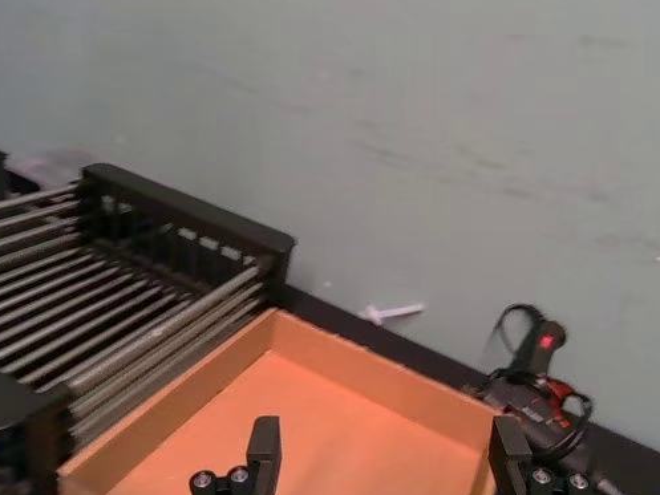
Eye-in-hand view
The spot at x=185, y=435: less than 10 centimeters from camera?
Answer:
No
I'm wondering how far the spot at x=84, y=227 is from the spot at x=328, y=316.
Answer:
24.0 centimeters
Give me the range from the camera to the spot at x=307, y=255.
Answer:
53.9 centimeters
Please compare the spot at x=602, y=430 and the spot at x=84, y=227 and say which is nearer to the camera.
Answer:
The spot at x=602, y=430
